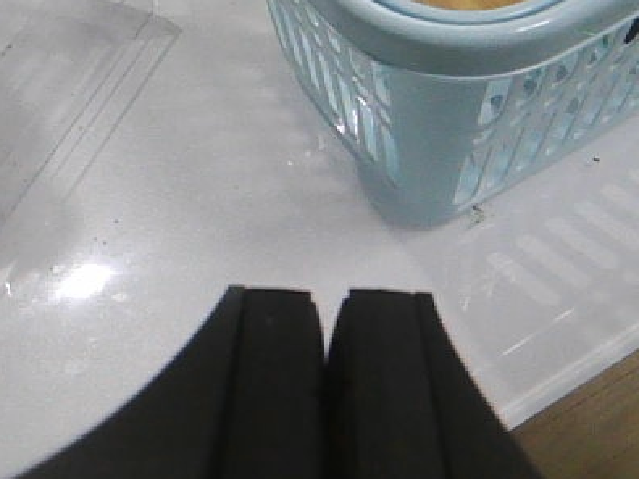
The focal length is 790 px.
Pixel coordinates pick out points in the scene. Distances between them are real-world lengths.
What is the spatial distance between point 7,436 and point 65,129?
0.180m

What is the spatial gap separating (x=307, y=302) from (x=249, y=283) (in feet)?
1.015

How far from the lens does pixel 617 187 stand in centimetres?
43.0

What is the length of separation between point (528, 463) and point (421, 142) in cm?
26.8

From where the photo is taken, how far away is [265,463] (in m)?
0.080

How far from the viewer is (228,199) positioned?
44.5 cm

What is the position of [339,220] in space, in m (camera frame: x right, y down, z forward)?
(0.011, -0.011, 0.434)

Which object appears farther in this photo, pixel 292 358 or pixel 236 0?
pixel 236 0

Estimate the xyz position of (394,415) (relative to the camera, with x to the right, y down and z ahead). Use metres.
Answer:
(0.008, 0.019, 0.087)

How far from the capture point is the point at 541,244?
1.373 ft

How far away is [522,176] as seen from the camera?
16.87 inches

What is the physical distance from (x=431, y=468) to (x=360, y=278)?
338 millimetres

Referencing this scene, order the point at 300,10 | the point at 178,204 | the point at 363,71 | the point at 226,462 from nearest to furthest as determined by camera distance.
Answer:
1. the point at 226,462
2. the point at 363,71
3. the point at 300,10
4. the point at 178,204

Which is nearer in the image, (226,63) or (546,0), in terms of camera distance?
(546,0)

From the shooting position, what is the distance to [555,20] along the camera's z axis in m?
0.251

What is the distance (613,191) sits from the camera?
0.430 meters

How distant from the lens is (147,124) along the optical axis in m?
0.474
